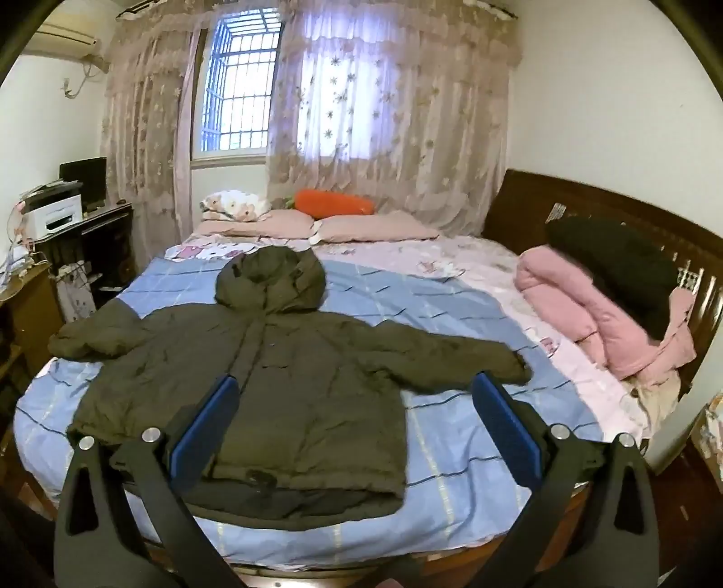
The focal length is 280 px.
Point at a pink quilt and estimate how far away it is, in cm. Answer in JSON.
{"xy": [565, 309], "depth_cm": 69.0}
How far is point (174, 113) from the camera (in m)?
1.234
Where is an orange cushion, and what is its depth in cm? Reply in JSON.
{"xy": [320, 205], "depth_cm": 163.8}
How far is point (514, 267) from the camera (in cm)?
112.3
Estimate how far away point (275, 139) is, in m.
1.486
